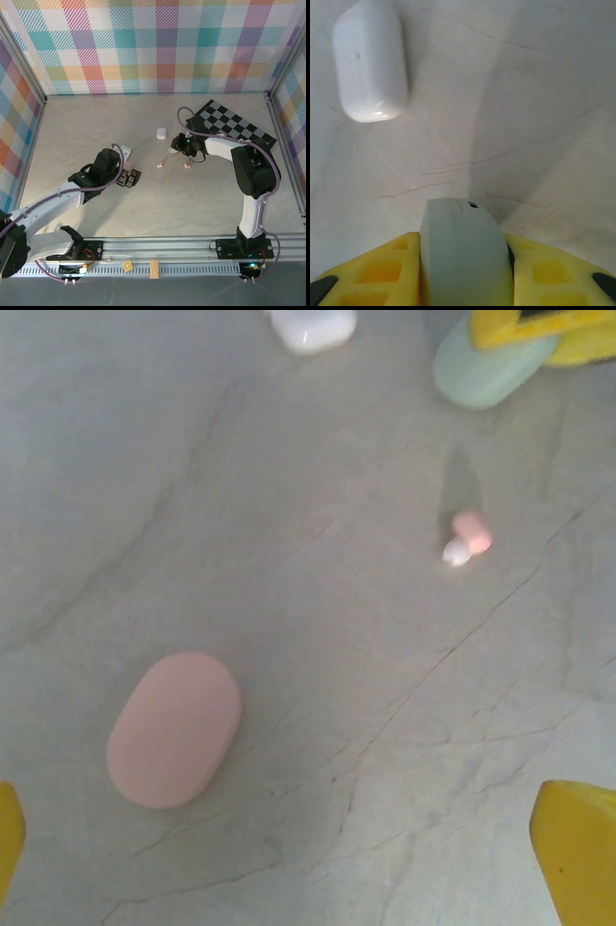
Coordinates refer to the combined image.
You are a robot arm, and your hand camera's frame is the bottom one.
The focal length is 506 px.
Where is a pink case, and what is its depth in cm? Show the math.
Pixel: (175, 728)
Edge pixels: (138, 803), (211, 657)
Apparent span = √((211 - 138)² + (803 - 657)²) = 163 px
Physical span ≈ 5.8 cm
Distance = focal length · physical span / apparent span = 506 · 5.8 / 163 = 18.0 cm
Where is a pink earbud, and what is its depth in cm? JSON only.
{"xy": [466, 534], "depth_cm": 22.5}
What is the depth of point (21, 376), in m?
0.281
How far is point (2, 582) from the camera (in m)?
0.235
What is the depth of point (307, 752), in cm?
20.5
